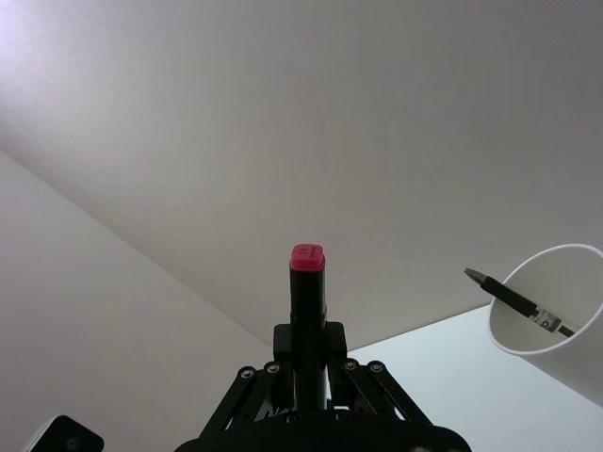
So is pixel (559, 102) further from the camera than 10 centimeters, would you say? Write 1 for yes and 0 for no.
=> 1
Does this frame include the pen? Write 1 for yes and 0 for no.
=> 1
